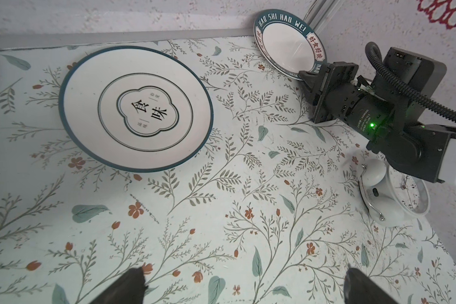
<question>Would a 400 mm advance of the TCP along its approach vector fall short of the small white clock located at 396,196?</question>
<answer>No.</answer>
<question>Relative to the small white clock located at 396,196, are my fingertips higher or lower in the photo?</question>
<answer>Lower.</answer>
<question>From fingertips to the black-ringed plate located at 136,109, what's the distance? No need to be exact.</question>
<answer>264 mm.</answer>
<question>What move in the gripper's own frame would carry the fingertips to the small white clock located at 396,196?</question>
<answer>Right by 257 mm; down by 124 mm; forward by 222 mm.</answer>
